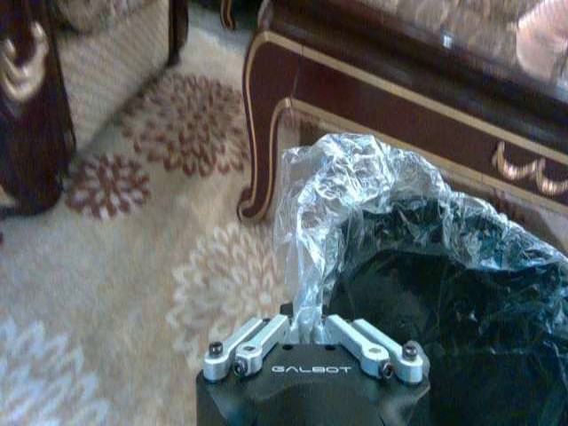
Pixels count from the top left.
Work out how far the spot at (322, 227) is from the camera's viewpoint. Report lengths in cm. I'd estimate 17.3 cm.
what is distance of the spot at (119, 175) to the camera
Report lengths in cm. It's roughly 82.6 cm from the lens.
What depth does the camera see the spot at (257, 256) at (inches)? Somewhere near 31.4 in.
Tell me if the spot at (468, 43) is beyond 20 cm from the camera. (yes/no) Yes
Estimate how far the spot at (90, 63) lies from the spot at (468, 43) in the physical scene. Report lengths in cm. Just about 88.9 cm.
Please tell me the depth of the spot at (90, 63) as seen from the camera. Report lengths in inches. Close to 29.0 in.
